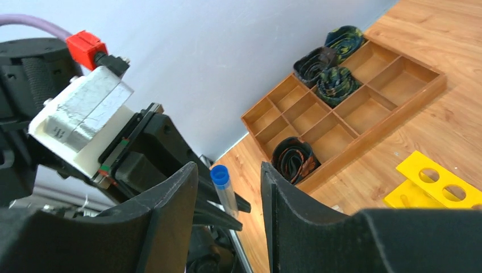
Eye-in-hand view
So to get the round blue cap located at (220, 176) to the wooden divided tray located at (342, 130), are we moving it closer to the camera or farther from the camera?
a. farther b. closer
a.
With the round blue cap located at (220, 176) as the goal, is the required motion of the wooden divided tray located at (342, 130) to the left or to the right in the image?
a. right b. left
b.
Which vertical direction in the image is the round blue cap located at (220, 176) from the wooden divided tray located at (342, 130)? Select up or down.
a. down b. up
a.
